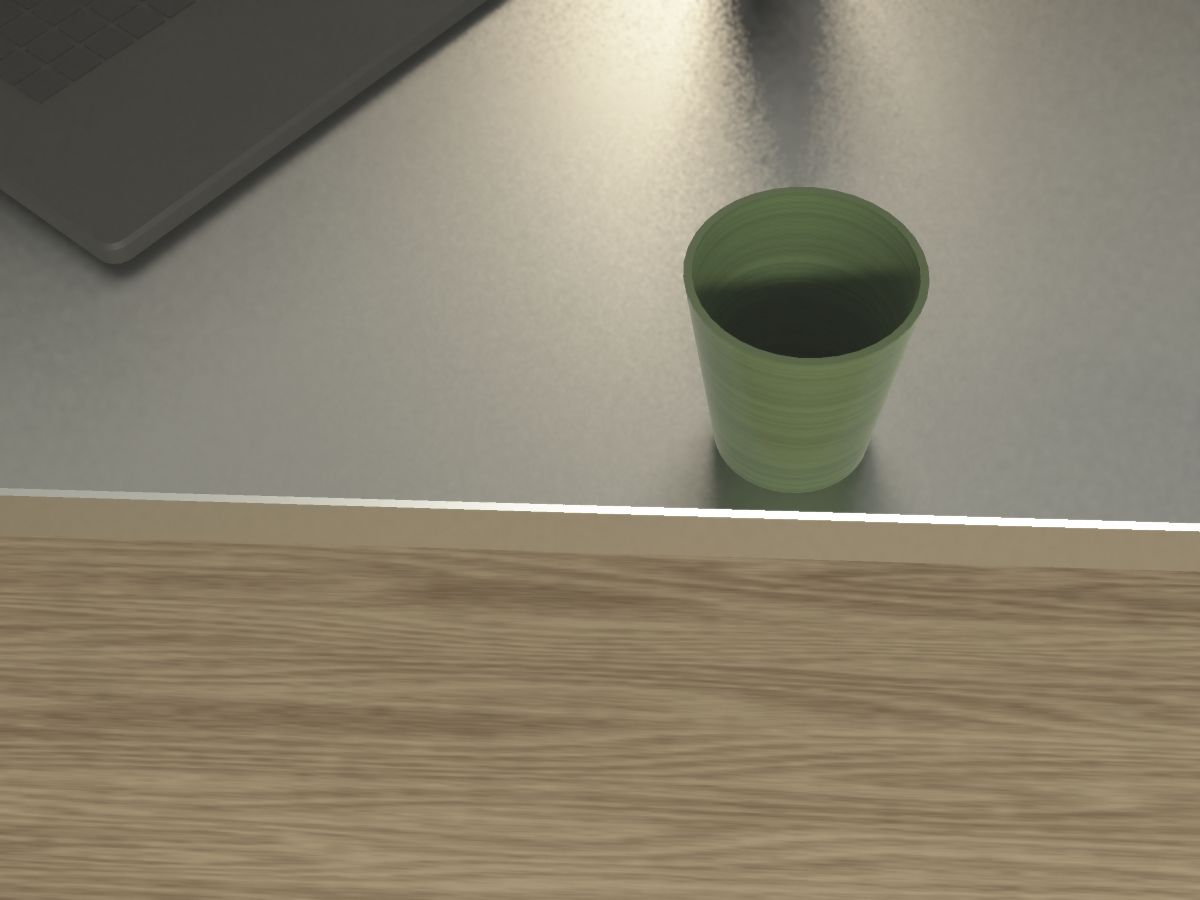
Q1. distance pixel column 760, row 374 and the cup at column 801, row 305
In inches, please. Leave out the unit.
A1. 3.2

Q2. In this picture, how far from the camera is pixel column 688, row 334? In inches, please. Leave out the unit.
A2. 28.2

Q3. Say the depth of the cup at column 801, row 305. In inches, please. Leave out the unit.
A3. 26.6

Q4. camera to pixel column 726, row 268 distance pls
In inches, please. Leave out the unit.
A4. 25.6

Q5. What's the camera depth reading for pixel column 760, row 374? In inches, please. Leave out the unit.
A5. 23.7

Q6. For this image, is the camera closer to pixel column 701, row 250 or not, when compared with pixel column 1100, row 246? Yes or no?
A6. yes

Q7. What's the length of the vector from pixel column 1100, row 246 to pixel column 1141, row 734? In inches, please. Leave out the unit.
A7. 37.1

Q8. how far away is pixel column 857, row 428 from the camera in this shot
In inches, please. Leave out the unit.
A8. 25.1

